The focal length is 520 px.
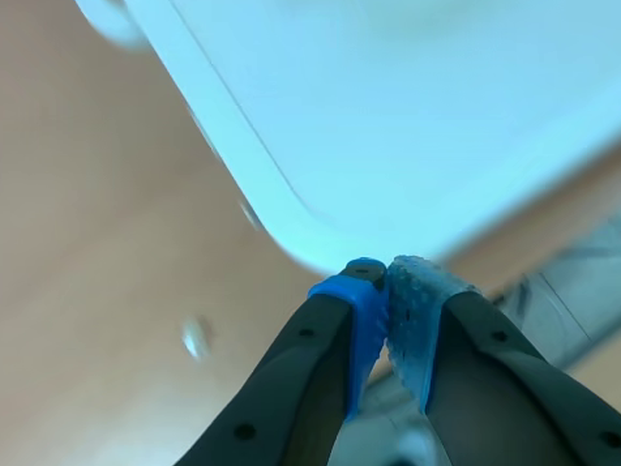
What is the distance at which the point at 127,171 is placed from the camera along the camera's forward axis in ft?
1.762

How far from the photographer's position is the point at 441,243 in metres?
0.217

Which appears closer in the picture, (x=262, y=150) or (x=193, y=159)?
(x=262, y=150)

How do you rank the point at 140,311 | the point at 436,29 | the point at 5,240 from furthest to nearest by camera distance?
1. the point at 5,240
2. the point at 140,311
3. the point at 436,29

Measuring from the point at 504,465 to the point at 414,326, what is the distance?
41mm

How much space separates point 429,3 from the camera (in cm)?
23.3

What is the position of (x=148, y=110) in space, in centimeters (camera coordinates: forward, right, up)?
(54.2, -16.5, 12.5)

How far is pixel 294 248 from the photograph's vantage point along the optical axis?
23.0cm

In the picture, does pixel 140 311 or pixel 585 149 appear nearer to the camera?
pixel 585 149

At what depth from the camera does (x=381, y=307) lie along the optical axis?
12.4 centimetres

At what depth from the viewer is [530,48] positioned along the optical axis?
21.7cm

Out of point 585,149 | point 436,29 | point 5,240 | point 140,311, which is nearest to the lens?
point 585,149

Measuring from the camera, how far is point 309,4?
24.9 cm

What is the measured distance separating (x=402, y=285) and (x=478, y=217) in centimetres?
10.7

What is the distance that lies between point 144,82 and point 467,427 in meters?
0.534

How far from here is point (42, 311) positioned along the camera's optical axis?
1.762 feet

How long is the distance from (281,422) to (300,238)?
161 millimetres

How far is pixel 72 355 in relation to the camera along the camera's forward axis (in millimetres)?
520

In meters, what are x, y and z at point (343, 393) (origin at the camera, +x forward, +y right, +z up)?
(0.106, 0.007, -0.034)

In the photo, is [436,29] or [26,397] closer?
[436,29]

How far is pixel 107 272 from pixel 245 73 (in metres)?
0.344

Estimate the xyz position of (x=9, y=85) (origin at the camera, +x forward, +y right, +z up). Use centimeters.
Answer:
(59.1, -33.0, 16.2)

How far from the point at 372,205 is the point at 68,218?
423mm
